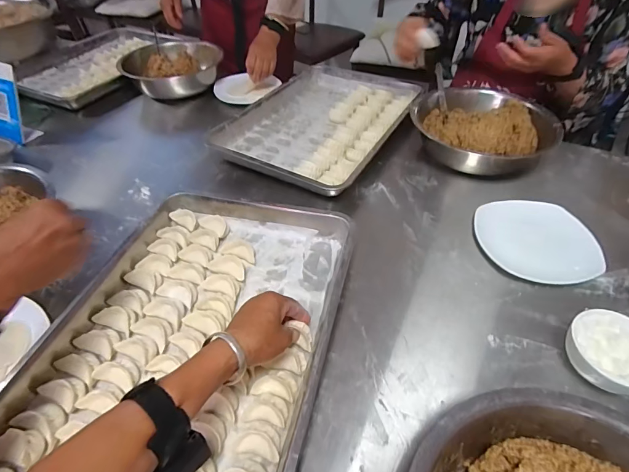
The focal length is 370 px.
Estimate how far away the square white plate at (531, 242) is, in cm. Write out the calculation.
Opposite edges: (477, 242), (598, 242)
Actual size ≈ 19.7 cm
Apparent size = 598 - 477 = 121 px
Distance = focal length * actual size / apparent size = 370 * 19.7 / 121 = 60.2 cm
